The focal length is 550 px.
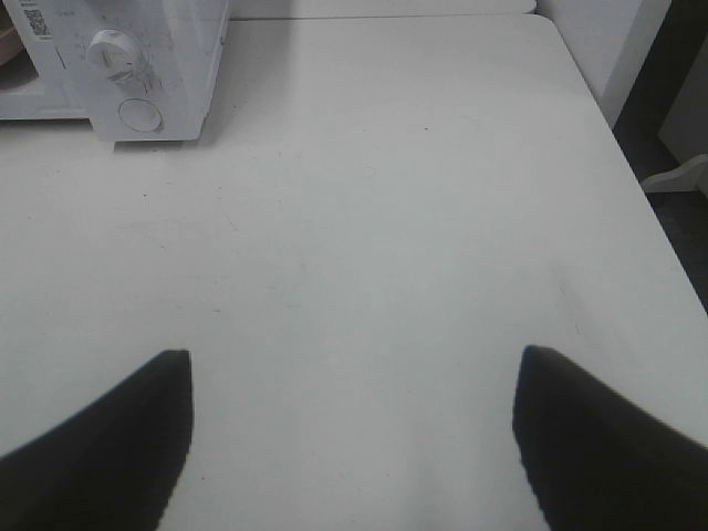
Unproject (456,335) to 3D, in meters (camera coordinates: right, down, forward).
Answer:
(0.074, 0.066, 0.400)

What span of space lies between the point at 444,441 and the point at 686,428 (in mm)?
155

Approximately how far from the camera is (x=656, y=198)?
1.437m

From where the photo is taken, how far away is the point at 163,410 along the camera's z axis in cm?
10.1

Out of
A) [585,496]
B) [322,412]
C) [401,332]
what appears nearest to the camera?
[585,496]

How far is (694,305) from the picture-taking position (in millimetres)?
417

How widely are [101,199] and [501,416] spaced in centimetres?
37.5

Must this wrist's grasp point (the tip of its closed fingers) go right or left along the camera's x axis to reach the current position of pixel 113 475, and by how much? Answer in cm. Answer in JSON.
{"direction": "left", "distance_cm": 3.6}

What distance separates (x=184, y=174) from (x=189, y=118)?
0.050 meters

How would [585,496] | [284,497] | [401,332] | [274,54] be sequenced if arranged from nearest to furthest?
[585,496] < [284,497] < [401,332] < [274,54]

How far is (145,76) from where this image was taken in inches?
18.08

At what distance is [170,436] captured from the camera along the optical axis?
0.105 meters

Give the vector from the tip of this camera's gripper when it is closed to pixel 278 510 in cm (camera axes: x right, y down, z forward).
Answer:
(-4.5, 12.5, 20.8)

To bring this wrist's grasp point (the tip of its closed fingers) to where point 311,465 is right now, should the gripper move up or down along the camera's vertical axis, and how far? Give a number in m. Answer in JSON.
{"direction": "down", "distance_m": 0.105}

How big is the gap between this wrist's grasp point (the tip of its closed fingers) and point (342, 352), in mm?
276

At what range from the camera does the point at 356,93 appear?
0.588 m

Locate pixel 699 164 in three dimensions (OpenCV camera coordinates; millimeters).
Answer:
(823, -191, 1331)

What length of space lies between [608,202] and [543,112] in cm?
13.2

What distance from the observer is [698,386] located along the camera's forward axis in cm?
37.4

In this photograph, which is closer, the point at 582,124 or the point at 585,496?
the point at 585,496

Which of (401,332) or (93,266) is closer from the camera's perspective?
(401,332)

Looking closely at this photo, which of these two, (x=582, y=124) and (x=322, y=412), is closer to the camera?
(x=322, y=412)

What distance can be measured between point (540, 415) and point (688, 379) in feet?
1.099

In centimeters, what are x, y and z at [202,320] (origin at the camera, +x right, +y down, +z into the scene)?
(-11.2, 5.6, 41.1)

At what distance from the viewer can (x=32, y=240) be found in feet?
1.511

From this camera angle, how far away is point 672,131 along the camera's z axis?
59.60 inches

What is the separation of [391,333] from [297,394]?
0.262 feet
